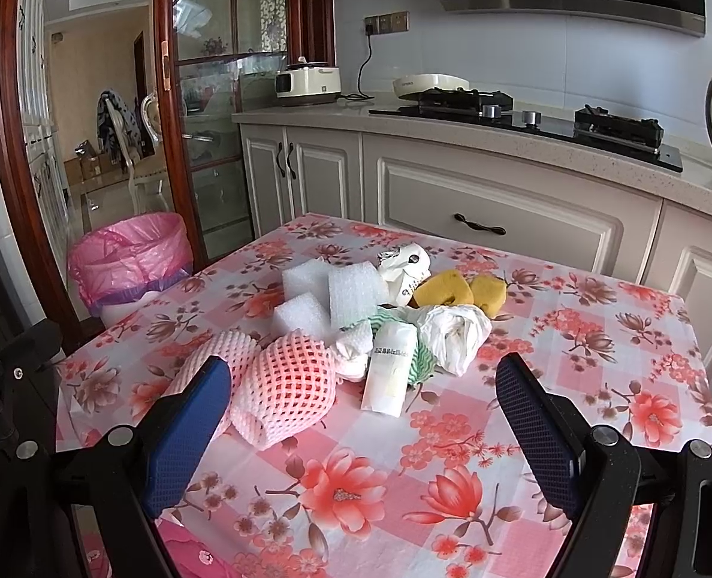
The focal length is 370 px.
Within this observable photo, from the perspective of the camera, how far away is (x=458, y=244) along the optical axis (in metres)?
0.66

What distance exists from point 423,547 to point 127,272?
552 millimetres

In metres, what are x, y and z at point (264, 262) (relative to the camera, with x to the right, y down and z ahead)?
(-0.161, -0.045, 0.632)

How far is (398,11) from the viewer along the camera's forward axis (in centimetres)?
121.0

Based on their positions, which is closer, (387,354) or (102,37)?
(387,354)

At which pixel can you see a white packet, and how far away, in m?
[389, 371], 0.347 m

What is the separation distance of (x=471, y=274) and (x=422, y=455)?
1.105ft

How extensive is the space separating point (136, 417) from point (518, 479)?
38.9cm

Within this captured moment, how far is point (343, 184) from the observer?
3.440 ft

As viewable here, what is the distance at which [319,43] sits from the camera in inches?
60.95

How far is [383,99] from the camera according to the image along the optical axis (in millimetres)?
1469

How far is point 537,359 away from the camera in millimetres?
393

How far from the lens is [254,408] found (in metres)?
0.28

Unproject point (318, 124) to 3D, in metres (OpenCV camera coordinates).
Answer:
(-0.110, -0.473, 0.989)

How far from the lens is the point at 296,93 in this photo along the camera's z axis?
1344 millimetres

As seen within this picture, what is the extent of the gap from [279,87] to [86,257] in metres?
1.14

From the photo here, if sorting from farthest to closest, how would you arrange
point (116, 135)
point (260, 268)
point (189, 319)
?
point (116, 135) > point (260, 268) > point (189, 319)

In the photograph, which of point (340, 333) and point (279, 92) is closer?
point (340, 333)
